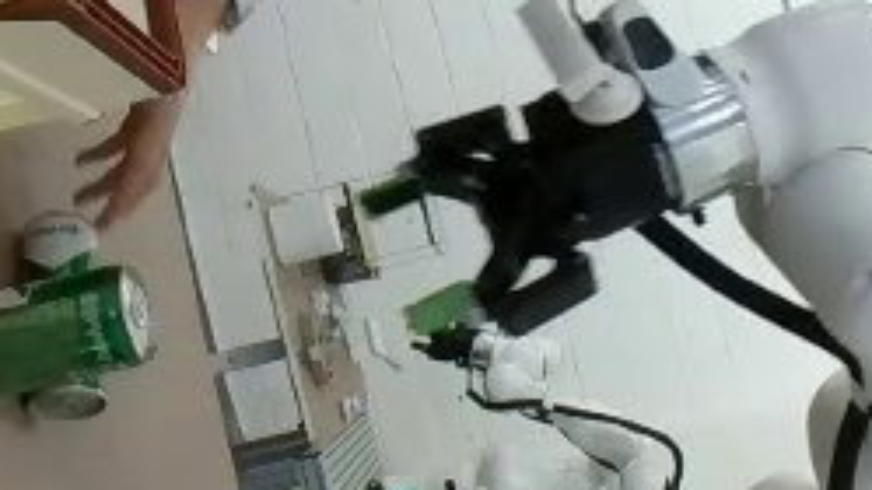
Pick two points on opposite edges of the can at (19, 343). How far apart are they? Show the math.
Real size: about 4.9 cm
Endpoints: (6, 291), (31, 390)
Size in the image = sqrt((31 - 6)^2 + (390 - 291)^2) = 102 px
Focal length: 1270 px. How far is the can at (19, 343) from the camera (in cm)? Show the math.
Distance = focal length * real size / size in the image = 1270 * 4.9 / 102 = 61.0 cm
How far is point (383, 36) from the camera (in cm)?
436.4
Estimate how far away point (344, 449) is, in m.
2.908
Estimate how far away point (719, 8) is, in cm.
425.0
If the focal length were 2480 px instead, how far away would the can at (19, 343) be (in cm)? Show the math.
Distance = focal length * real size / size in the image = 2480 * 4.9 / 102 = 119.1 cm
